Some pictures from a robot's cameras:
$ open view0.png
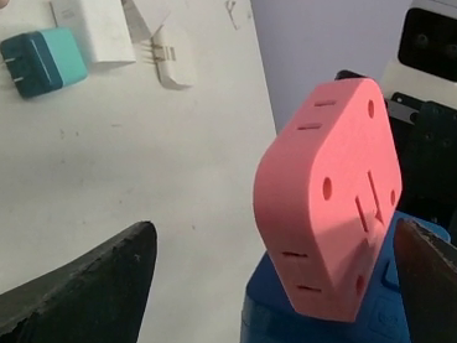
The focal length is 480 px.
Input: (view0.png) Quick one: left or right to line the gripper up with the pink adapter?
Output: Right
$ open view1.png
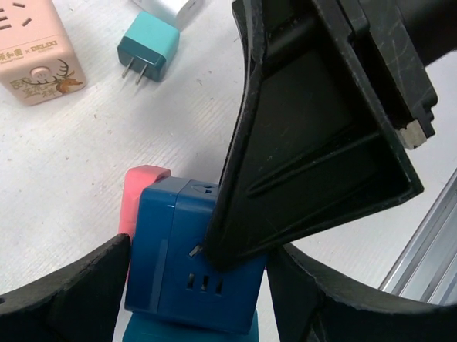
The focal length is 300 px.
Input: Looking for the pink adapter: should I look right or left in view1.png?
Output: Left
